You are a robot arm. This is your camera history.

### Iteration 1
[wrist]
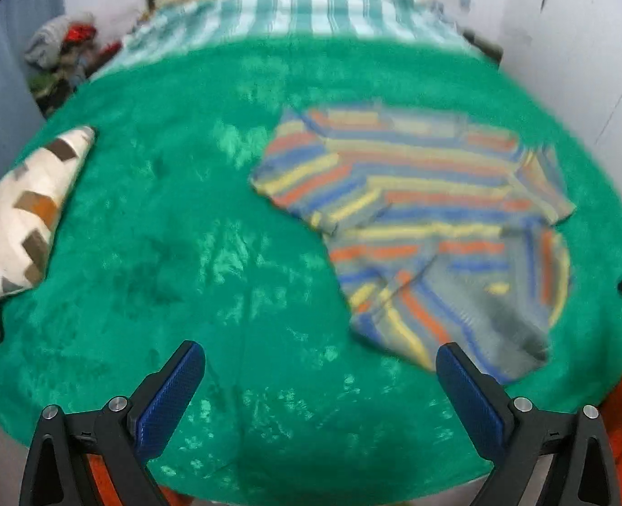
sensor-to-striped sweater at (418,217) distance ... 0.32 m.
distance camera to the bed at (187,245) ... 0.30 m.
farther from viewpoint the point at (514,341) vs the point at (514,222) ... The point at (514,222).
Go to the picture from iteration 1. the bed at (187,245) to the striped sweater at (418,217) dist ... 0.27 m.
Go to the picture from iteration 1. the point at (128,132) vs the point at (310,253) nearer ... The point at (310,253).

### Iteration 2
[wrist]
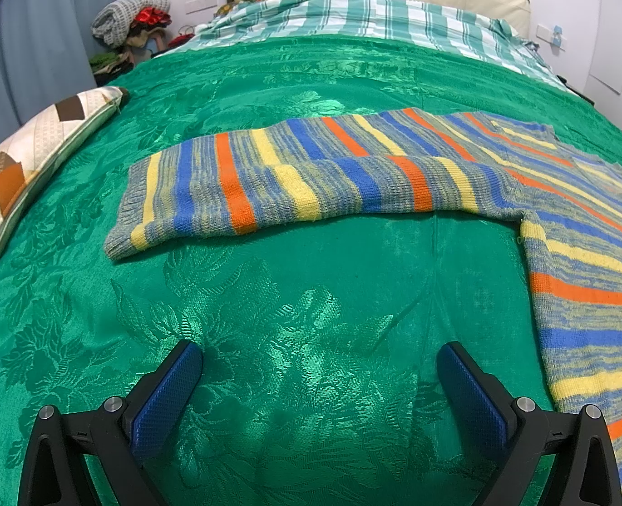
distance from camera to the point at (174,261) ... 0.13 m.
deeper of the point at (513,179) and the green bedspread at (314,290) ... The point at (513,179).

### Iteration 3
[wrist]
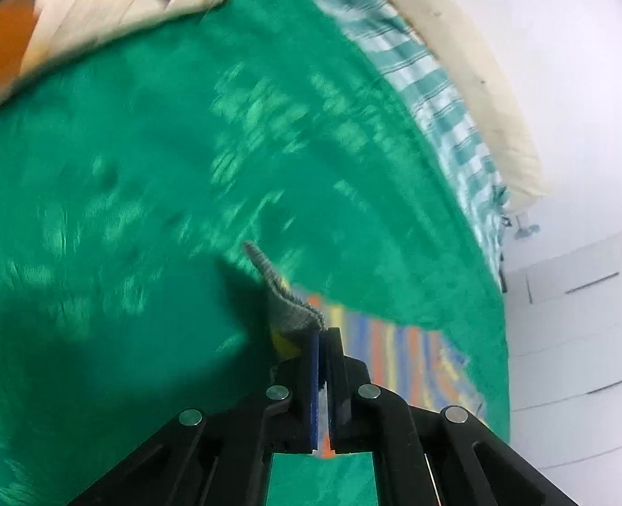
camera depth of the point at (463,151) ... 1.11 m.
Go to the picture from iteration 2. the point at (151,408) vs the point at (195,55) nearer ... The point at (151,408).
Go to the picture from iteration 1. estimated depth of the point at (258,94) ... 0.48 m.
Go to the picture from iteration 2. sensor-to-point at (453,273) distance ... 0.12 m.
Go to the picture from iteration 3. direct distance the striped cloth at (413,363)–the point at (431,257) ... 0.19 m.
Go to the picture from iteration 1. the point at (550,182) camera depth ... 0.35 m.
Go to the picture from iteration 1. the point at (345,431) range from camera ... 0.20 m.
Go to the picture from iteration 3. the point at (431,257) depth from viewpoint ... 0.41 m.
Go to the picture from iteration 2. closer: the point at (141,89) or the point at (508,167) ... The point at (508,167).
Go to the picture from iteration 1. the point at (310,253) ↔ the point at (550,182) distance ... 0.45 m.
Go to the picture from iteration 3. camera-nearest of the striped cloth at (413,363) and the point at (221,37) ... The point at (221,37).
